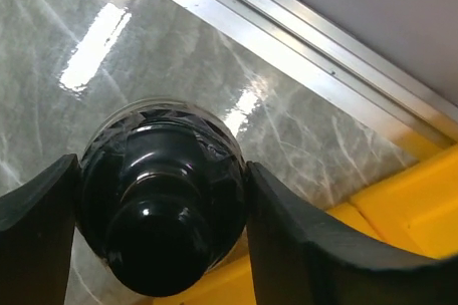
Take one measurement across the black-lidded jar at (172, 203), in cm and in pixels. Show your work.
Physical size ≈ 5.8 cm
Endpoints: (104, 125), (220, 259)
Size in the image = √((220 - 104)² + (259 - 125)²) = 177 px
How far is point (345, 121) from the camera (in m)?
0.23
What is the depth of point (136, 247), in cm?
10.0
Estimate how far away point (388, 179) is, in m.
0.21
